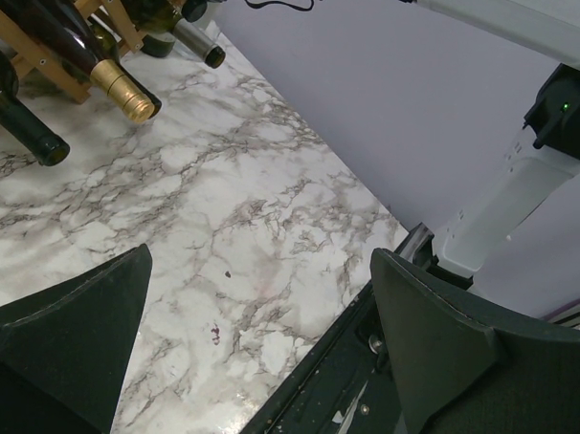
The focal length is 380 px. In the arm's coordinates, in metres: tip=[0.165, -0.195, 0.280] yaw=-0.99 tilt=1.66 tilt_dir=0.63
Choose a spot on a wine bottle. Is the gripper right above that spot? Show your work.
Wine bottle: at (151, 10)
Spot straight below the gripper: (102, 429)
Offset right in the picture: about -0.112 m, ignoring height (the point only appears right of the landing spot because of the viewpoint)
Offset up in the picture: about 0.422 m
Picture right, in the arm's axes = (cos(yaw), sin(yaw)) = (cos(-0.99), sin(-0.99)) = (0.549, -0.836)
Picture up, in the arm's axes = (-sin(yaw), cos(yaw)) = (0.836, 0.549)
Move = offset right * picture right + offset up * picture up = -0.112 * (0.549, -0.836) + 0.422 * (0.836, 0.549) = (0.291, 0.325) m
Goal = tip + move = (0.165, -0.195) + (0.291, 0.325) = (0.456, 0.130) m
Length of the move = sqrt(0.291^2 + 0.325^2) = 0.436 m
Lined up (within 0.02 m)? 0.436 >= 0.02, so no
